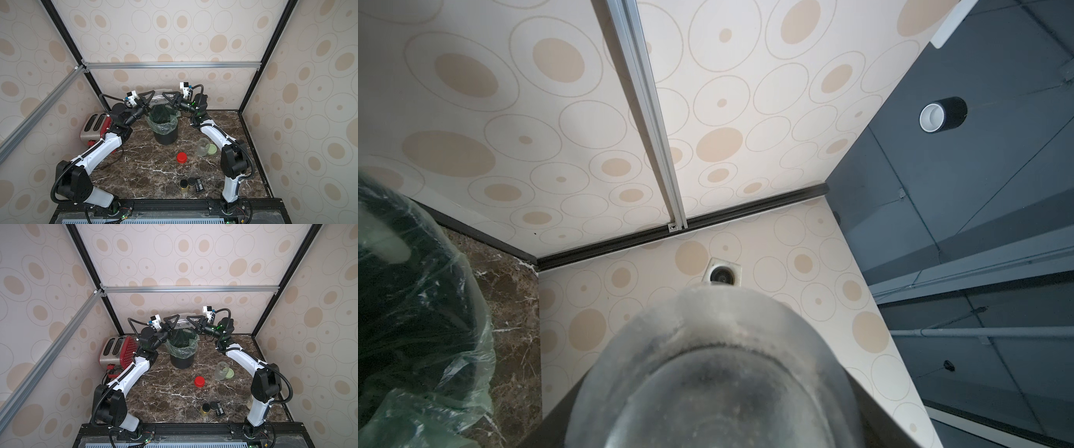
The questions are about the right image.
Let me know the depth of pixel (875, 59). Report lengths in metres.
0.491
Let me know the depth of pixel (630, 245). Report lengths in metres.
0.831
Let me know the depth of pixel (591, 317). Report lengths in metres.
0.758
